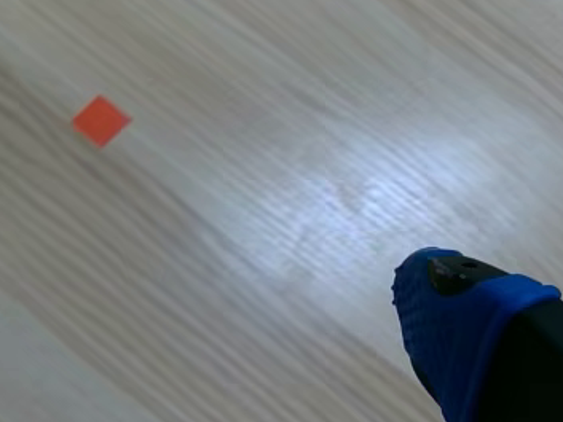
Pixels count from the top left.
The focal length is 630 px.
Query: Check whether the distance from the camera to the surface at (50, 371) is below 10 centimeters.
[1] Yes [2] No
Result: [2] No
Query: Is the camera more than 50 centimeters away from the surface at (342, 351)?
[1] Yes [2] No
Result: [2] No
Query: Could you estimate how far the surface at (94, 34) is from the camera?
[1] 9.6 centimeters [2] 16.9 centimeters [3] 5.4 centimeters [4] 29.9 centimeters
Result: [4] 29.9 centimeters
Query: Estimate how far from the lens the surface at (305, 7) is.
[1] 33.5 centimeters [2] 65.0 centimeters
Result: [1] 33.5 centimeters
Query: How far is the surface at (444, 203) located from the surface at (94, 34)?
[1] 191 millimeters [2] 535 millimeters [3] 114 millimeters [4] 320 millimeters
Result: [1] 191 millimeters
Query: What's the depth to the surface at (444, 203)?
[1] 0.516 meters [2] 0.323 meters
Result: [2] 0.323 meters
